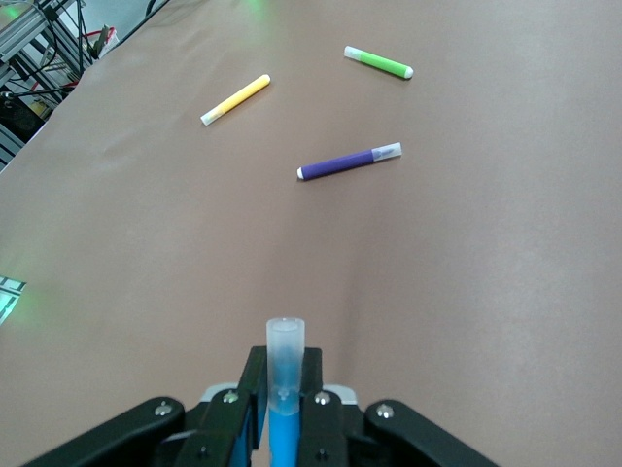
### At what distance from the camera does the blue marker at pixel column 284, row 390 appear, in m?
0.145 metres

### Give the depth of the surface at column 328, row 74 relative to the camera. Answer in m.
0.597 metres

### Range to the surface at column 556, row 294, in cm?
33.1 centimetres

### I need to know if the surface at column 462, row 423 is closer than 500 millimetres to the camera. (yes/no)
yes

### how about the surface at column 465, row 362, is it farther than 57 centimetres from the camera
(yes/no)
no

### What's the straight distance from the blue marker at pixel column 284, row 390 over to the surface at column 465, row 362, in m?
0.231 metres

